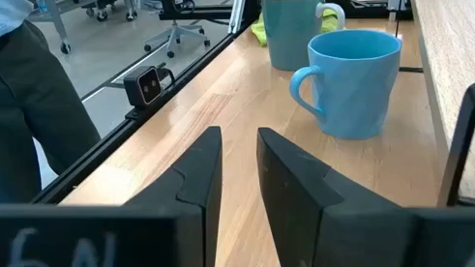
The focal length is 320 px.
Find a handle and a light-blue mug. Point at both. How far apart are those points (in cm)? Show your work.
Handle: pixel (311, 70), depth: about 31.6 cm
Light-blue mug: pixel (352, 68), depth: about 29.0 cm
Offset in the image plane: about 2.9 cm
Depth offset = 31.6 - 29.0 = 2.6 cm
Distance = sqrt(offset in the image plane^2 + depth offset^2) = sqrt(2.9^2 + 2.6^2) = 3.9 cm
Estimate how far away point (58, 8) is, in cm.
370.4
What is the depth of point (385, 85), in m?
0.30
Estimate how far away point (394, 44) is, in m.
0.31
